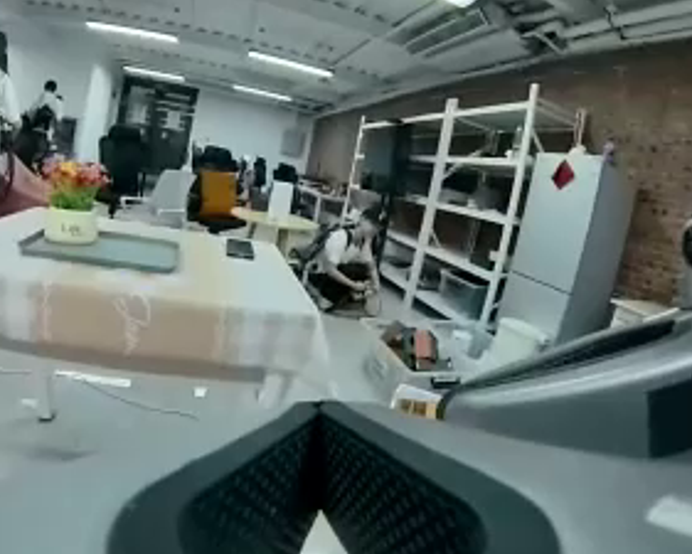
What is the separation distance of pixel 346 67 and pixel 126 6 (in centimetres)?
338.6

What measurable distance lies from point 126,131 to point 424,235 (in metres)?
3.272

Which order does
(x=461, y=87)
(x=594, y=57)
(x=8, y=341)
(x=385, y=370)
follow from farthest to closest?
1. (x=461, y=87)
2. (x=594, y=57)
3. (x=385, y=370)
4. (x=8, y=341)

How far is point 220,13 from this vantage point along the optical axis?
384.4cm

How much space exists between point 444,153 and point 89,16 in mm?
5269

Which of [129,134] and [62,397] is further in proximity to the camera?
[129,134]

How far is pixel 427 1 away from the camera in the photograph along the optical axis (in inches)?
116.07

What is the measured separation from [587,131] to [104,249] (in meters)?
3.286

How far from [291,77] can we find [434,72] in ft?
7.193

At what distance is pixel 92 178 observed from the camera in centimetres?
71.3

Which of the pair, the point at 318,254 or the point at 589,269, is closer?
the point at 589,269

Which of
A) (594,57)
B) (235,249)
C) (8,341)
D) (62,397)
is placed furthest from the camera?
(594,57)

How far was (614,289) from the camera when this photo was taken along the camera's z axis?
2.394 metres

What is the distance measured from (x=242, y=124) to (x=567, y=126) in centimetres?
476.3

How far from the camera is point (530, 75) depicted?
3.069 meters

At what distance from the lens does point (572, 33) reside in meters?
2.227

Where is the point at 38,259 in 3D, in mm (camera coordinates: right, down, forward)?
(-597, -16, 587)

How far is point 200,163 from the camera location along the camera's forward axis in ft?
11.920

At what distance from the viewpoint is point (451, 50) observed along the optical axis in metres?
3.317

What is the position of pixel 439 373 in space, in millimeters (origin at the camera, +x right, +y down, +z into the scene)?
(446, 462, 1766)

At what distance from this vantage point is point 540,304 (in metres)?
2.326

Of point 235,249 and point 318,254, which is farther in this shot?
point 318,254

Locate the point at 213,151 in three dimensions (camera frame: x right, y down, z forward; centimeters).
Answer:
(-142.3, -133.8, 366.0)
